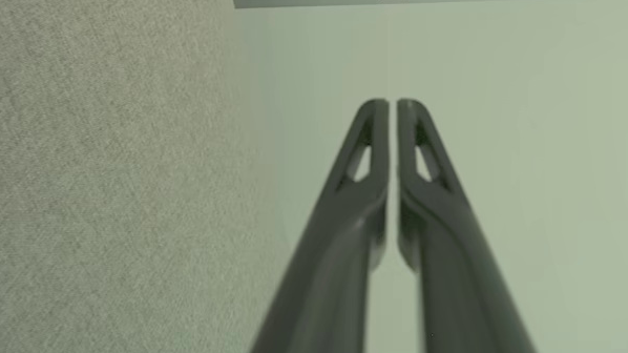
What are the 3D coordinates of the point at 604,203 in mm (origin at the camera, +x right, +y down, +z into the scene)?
(525, 52, 897)

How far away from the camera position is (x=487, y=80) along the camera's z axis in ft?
2.529

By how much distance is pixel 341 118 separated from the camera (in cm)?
85.3

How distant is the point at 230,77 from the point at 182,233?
0.422 ft

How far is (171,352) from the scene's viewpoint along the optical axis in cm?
31.8

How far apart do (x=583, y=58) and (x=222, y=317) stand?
63.5 centimetres

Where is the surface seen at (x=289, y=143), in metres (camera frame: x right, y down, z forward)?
(-0.041, -0.060, 0.911)

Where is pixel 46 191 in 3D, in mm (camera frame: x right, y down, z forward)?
(-102, 5, 214)

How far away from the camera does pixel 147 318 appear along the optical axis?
0.953ft

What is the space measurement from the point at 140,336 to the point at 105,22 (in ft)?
0.512

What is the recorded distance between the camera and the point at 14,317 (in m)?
0.205

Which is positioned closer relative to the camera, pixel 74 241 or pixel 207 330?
pixel 74 241

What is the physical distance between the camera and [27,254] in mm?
209

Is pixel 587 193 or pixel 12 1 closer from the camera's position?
pixel 12 1

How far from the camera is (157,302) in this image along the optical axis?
0.300 m

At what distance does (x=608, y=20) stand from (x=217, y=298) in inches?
25.49

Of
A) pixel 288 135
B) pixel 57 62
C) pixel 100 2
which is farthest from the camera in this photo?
pixel 288 135

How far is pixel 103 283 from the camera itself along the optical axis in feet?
0.831

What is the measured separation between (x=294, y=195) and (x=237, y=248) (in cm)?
57.5

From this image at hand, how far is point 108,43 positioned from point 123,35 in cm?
1.3

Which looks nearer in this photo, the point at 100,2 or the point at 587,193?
the point at 100,2

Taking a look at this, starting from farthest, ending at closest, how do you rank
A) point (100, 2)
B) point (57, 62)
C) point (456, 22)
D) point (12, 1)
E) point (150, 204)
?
point (456, 22) → point (150, 204) → point (100, 2) → point (57, 62) → point (12, 1)

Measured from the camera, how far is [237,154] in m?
0.418
